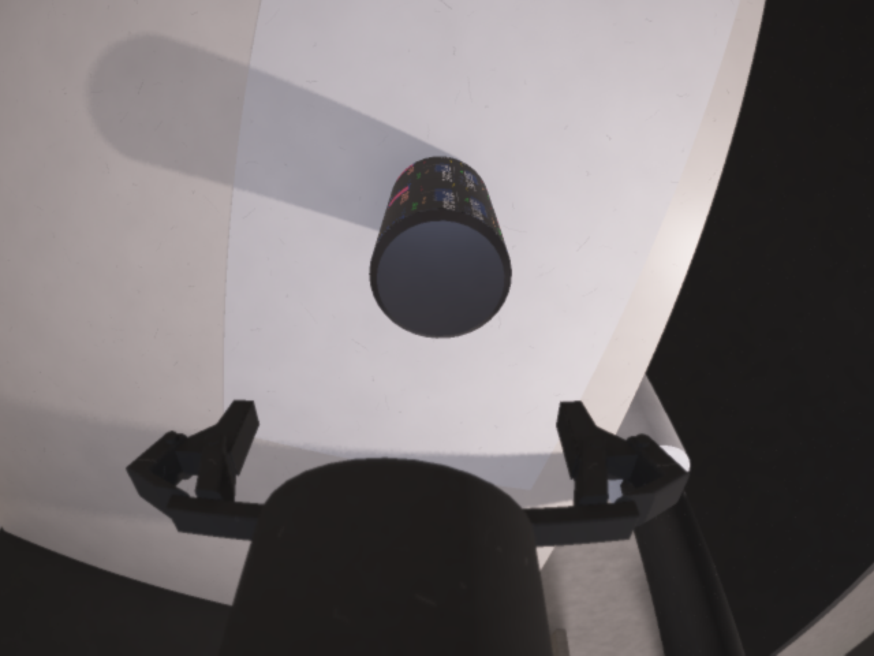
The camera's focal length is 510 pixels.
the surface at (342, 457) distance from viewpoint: 45.9 cm.
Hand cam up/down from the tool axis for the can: Up.
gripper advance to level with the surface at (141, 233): 20.6 cm.
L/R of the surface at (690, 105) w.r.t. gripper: Right.
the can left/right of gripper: Right.
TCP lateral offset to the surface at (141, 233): Left by 21.6 cm.
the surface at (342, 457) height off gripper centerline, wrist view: Down by 22.6 cm.
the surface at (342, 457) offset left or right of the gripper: Left by 7.4 cm.
